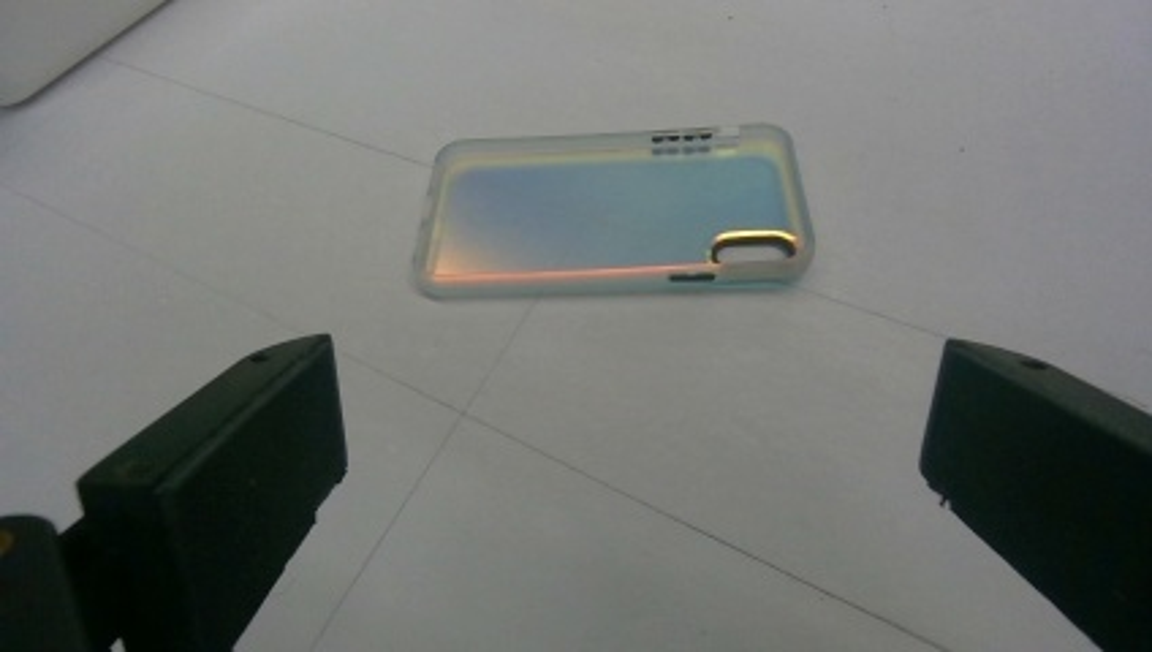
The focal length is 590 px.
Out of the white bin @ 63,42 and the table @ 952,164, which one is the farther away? The white bin.
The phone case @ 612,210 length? About 0.155 metres.
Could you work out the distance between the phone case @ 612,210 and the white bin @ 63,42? About 0.329 metres.
